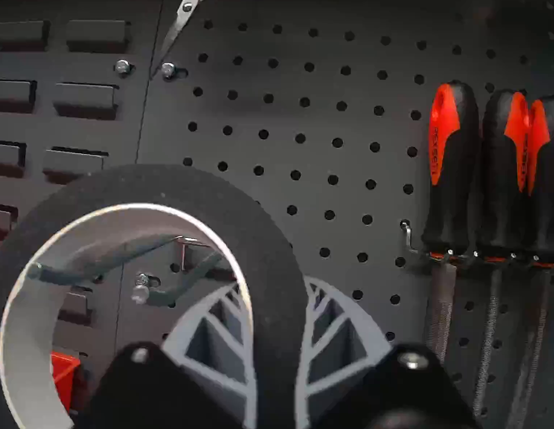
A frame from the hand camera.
Can you tell how much farther the camera is from the surface at [408, 253] than from the surface at [469, 121]? Roughly is fine. Answer in a sentence. -> Measured from the camera, the surface at [408, 253] sits behind the surface at [469, 121] by 0.04 m.
From where this photo was taken, how far away is the black tape roll seen at [139, 316]? Roughly is fine. Answer in a sentence. -> The image puts the black tape roll seen at [139, 316] at a depth of 0.25 m.
Depth reading at the surface at [236, 175]? Roughly is fine. Answer in a sentence. -> The surface at [236, 175] lies at roughly 0.24 m from the camera.
Please compute the straight-line distance between the surface at [469, 121] and the black tape roll seen at [139, 316]. Roughly is fine. Answer in a sentence. -> The black tape roll seen at [139, 316] lies at a distance from the surface at [469, 121] of about 0.25 m.
The surface at [182, 62] from the surface at [329, 3], distance? Roughly is fine. Answer in a sentence. -> The surface at [182, 62] and the surface at [329, 3] sit about 0.11 m from each other.
does the surface at [383, 1] exceed 0.1 m in distance from the camera -> yep
Tell me how far into the scene the surface at [182, 62] sits, measured from the camera. Roughly is fine. Answer in a sentence. -> The depth of the surface at [182, 62] is 0.24 m.
how far away is the surface at [414, 7] from the camera in this shot
Roughly is fine. Answer in a sentence. -> The surface at [414, 7] appears at a camera distance of 0.23 m.
